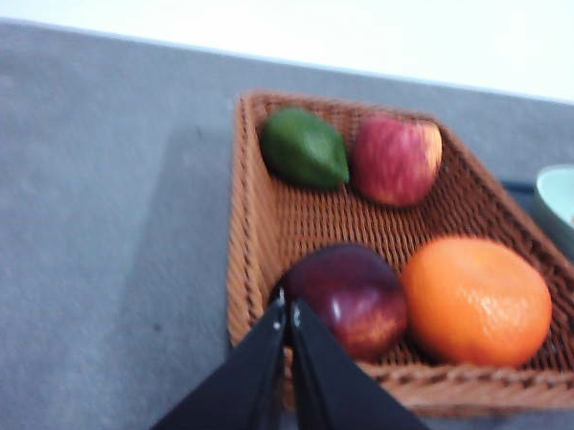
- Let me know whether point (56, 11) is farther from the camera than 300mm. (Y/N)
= Y
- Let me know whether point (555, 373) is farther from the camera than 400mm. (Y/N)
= N
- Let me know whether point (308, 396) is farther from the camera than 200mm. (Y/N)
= N
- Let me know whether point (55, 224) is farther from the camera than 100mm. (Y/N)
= Y
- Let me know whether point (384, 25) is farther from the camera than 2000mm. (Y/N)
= N
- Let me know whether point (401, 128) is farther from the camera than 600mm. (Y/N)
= N
